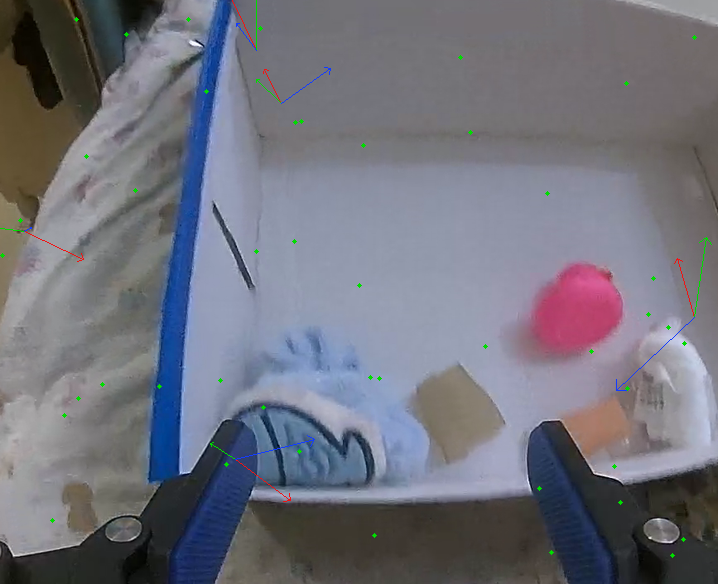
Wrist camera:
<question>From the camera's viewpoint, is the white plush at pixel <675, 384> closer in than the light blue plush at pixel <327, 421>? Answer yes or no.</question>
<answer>no</answer>
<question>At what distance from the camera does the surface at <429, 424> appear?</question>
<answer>245 millimeters</answer>
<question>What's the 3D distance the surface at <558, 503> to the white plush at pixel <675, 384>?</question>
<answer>180 millimeters</answer>
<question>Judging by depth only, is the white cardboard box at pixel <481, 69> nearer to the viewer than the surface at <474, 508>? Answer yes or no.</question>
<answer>no</answer>
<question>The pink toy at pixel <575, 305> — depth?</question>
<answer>240 millimeters</answer>
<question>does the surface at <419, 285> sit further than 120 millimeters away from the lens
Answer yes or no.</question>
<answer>yes</answer>
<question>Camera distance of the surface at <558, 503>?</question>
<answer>88 millimeters</answer>
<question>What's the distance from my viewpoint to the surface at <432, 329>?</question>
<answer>273 millimeters</answer>
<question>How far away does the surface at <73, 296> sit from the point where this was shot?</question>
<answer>295 millimeters</answer>
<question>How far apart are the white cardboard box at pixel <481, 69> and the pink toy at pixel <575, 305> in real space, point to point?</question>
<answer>144 millimeters</answer>
